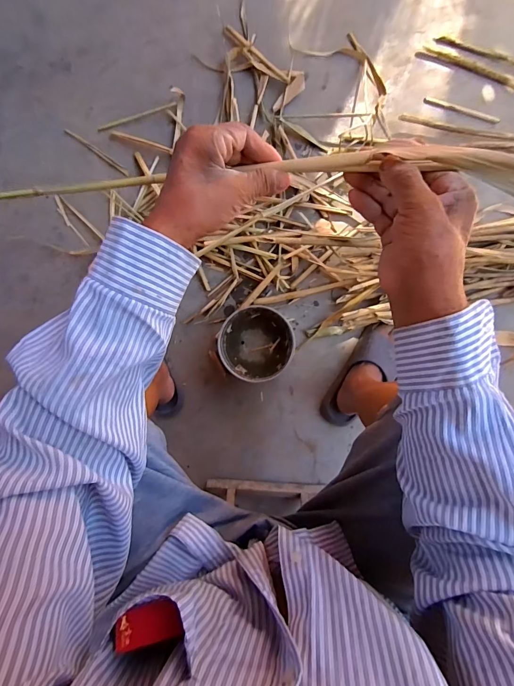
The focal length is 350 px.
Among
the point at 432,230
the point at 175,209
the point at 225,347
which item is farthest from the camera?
the point at 225,347

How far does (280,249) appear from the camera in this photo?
0.797m

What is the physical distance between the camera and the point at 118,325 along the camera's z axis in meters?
0.287

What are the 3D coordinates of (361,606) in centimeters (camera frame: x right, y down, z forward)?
(7.7, 19.5, 25.9)

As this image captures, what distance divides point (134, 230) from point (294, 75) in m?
0.738

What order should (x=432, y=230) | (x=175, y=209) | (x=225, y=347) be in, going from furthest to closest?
(x=225, y=347), (x=175, y=209), (x=432, y=230)

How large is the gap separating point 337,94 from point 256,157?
0.669 metres

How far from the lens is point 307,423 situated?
822 millimetres

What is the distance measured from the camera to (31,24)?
2.656 feet

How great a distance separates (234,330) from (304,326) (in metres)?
0.164

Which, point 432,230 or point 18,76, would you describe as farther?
point 18,76

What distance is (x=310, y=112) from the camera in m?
0.813

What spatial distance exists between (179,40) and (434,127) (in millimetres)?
619

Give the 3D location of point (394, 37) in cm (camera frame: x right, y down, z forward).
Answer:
(31.7, -70.1, 80.2)

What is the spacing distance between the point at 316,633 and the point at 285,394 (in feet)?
1.901

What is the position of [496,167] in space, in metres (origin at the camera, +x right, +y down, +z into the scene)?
(0.180, -0.132, 0.263)

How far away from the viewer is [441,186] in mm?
279

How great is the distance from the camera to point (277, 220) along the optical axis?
0.785 meters

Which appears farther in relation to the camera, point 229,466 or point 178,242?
point 229,466

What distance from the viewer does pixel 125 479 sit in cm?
31.4

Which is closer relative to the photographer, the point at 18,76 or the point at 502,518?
the point at 502,518

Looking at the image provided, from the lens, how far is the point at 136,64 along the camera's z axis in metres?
0.817

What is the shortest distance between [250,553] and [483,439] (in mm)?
248
